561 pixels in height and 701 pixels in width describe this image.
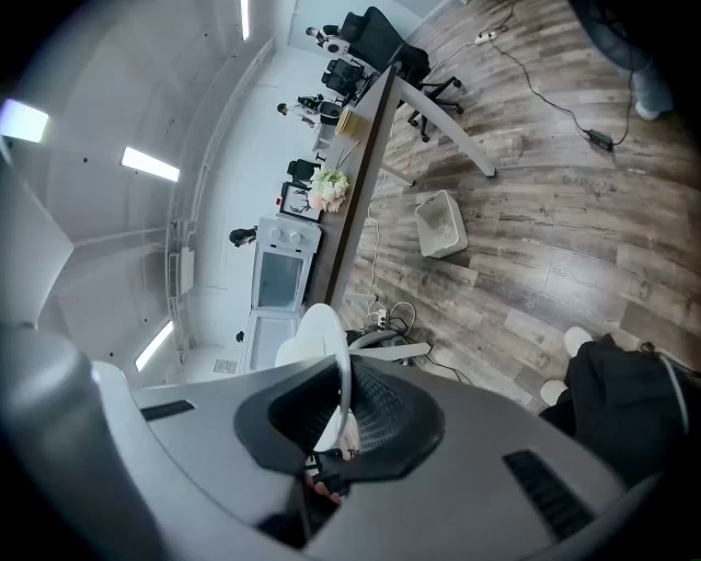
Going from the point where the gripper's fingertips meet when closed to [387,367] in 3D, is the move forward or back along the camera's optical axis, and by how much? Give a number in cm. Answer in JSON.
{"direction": "back", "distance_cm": 1.9}

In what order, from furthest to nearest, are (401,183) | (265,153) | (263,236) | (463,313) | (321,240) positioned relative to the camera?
(265,153), (401,183), (463,313), (321,240), (263,236)

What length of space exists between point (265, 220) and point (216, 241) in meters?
3.93

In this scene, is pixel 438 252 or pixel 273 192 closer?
pixel 438 252

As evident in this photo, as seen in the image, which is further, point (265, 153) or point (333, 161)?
point (265, 153)

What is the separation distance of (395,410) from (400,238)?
145.5 cm

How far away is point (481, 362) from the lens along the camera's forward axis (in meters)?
0.66

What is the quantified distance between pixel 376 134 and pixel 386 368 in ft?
1.93

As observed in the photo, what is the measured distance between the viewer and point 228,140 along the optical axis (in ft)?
8.19

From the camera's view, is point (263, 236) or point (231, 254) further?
point (231, 254)

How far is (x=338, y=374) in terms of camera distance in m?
0.10

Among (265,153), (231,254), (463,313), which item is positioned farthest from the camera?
(231,254)

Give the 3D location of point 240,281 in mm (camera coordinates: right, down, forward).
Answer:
(-2764, 91, 3778)

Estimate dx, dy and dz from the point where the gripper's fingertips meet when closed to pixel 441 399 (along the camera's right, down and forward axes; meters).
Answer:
(0.046, -0.001, -0.051)

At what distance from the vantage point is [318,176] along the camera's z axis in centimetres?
63.5

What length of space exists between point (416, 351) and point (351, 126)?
1170 mm

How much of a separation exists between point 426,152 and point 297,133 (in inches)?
133.19

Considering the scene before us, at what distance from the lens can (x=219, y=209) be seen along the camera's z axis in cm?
301.8

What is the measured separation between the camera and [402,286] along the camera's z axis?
4.251 feet

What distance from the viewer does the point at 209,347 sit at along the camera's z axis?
3.62 meters

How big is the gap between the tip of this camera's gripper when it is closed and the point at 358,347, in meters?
1.00

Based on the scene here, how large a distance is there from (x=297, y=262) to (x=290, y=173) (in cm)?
333.1

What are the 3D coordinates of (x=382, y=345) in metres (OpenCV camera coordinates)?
(0.231, 0.470, 1.081)

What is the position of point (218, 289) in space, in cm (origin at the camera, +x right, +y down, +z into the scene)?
(-336.5, 31.8, 362.3)

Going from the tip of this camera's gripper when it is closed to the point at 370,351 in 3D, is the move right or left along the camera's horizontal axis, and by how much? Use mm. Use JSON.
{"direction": "right", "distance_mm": 118}

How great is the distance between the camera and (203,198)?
277.4 cm

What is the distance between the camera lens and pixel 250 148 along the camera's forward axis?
9.041 ft
